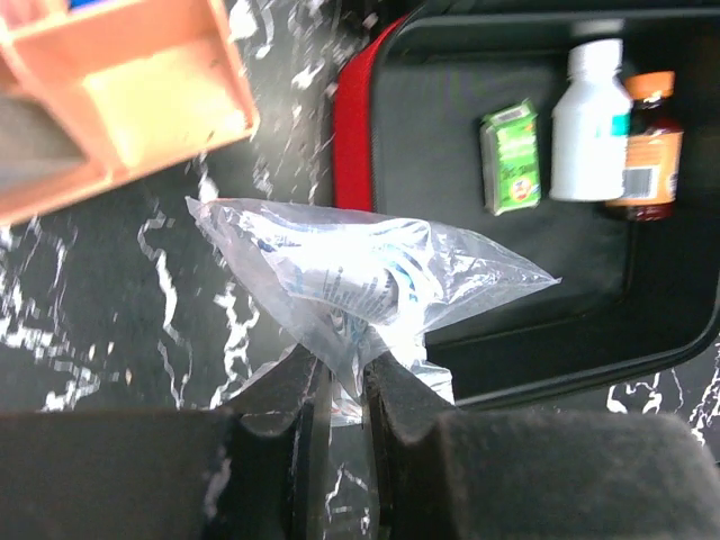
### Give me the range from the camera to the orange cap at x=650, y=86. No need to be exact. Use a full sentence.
In camera coordinates, the orange cap at x=650, y=86 has a depth of 29 cm.

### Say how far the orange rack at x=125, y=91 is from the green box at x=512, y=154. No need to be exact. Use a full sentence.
The distance separating the orange rack at x=125, y=91 and the green box at x=512, y=154 is roughly 24 cm.

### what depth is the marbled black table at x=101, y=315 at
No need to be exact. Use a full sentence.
In this image, the depth of the marbled black table at x=101, y=315 is roughly 29 cm.

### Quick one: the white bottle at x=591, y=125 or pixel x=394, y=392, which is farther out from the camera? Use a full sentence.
In terms of distance to the camera, between pixel x=394, y=392 and the white bottle at x=591, y=125 the larger belongs to the white bottle at x=591, y=125.

